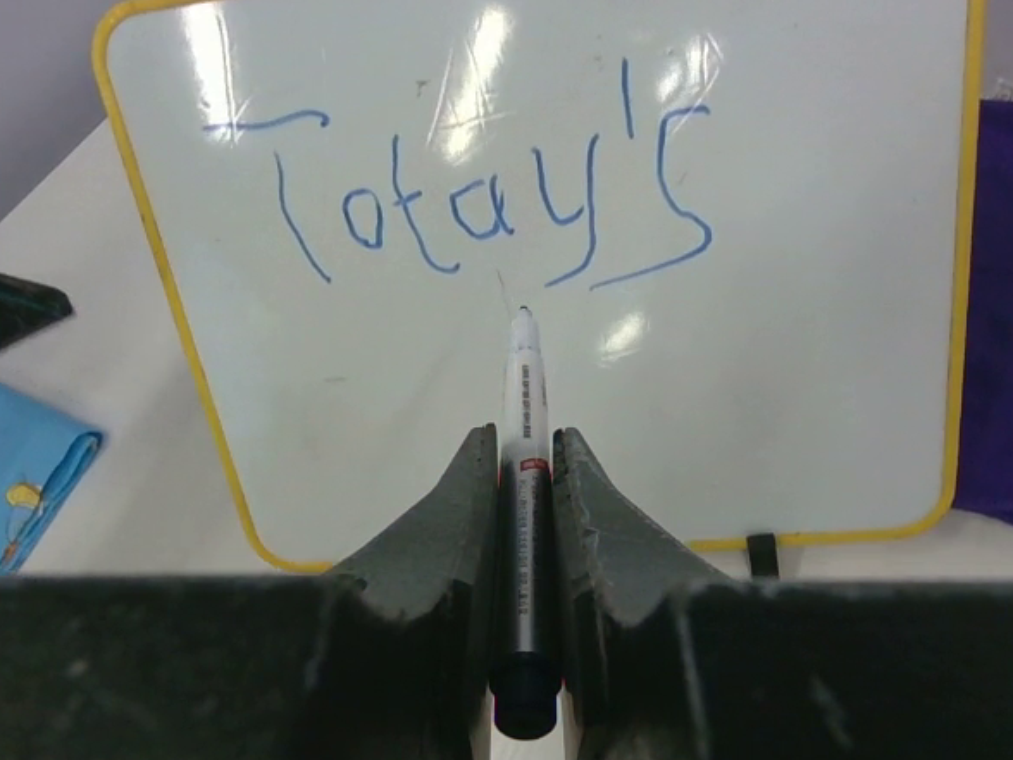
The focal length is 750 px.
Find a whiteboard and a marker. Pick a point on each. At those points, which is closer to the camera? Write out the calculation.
Whiteboard: at (622, 135), depth ≈ 29.4 cm
Marker: at (526, 635), depth ≈ 9.4 cm
Compare the depths: 9.4 < 29.4
Closer: marker
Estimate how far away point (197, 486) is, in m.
0.463
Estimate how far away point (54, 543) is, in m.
0.460
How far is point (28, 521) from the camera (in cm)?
46.6
